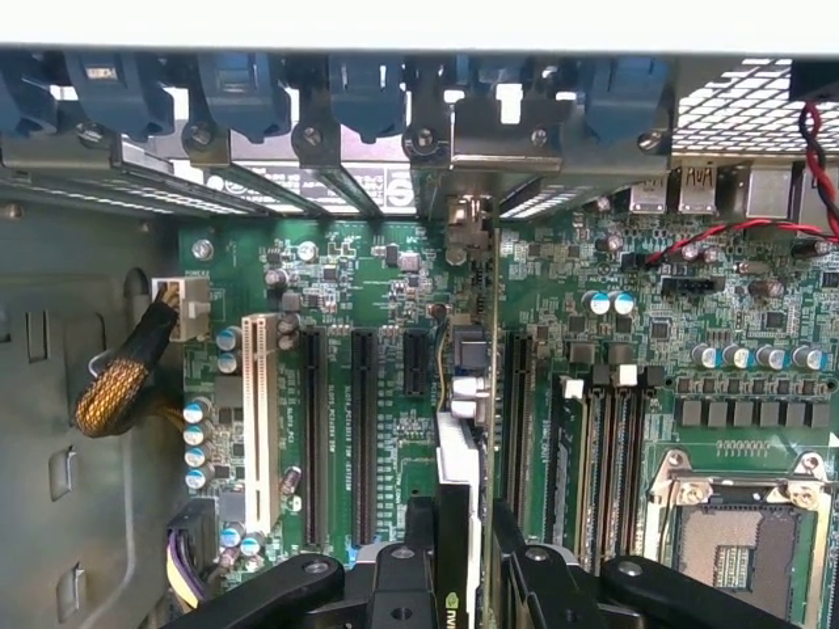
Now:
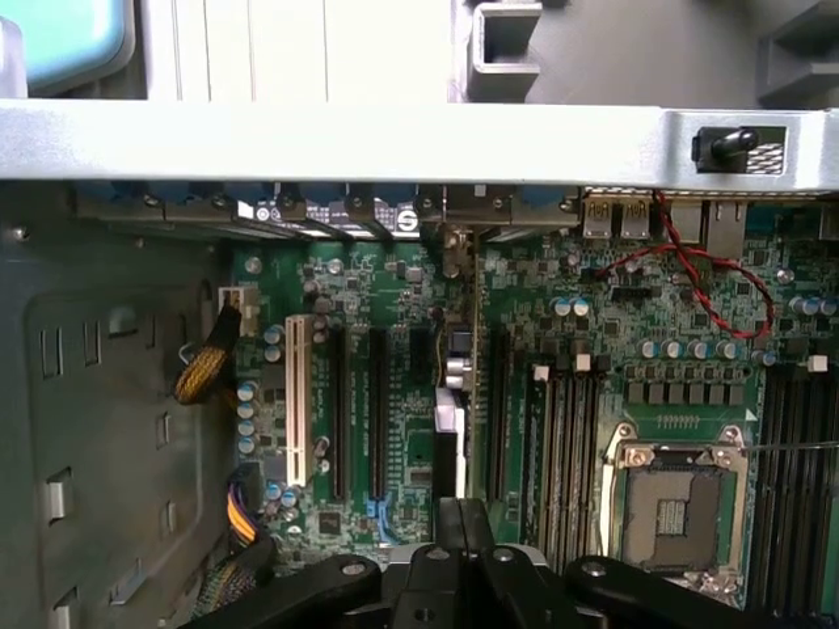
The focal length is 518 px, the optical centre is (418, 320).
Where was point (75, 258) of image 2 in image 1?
out of view
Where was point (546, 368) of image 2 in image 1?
[579, 382]
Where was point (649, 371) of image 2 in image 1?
[707, 385]
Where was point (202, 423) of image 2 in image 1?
[134, 453]
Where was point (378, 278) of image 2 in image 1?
[362, 266]
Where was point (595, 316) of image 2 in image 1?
[640, 315]
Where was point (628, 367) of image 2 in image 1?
[681, 380]
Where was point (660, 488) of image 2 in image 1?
[719, 531]
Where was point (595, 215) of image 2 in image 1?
[646, 183]
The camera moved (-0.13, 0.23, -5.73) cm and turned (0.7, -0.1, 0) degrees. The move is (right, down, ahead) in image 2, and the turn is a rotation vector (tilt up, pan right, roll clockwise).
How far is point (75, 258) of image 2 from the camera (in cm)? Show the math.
Same point in image 1: out of view, so can't triangulate
Depth by eye ≈ 15.4 cm
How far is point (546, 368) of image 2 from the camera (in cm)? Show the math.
Same point in image 1: (579, 382)
Lens distortion: small
With the camera's turn undone = (579, 382) rotated by (-0.7, 0.1, 0) degrees = (580, 388)
Shift in x = 580 − 546 = 34 px
Pixels from centre = 580 − 418 = 162 px
Depth = (focal length × move right − pixels from centre × move ahead) ÷ shift = (518 × (-0.13) − 162 × (-5.73)) ÷ 34 = (-67.34 − (-928.26)) ÷ 34 = 860.92 ÷ 34 = 25.3 cm
